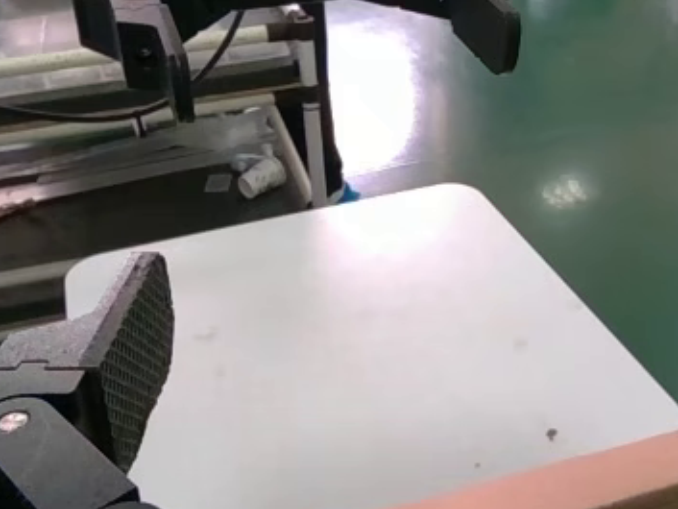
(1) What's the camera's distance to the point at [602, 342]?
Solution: ~90.6cm.
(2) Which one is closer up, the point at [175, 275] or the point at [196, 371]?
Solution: The point at [196, 371].
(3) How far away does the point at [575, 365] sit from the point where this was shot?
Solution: ~87.9cm.
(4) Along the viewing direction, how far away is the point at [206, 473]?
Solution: ~79.5cm.
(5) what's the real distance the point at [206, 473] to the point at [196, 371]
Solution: ~14.0cm.
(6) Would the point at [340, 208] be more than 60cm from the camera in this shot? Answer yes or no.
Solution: Yes.
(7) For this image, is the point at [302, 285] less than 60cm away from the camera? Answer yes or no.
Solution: No.
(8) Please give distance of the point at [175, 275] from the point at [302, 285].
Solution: ~16.1cm.
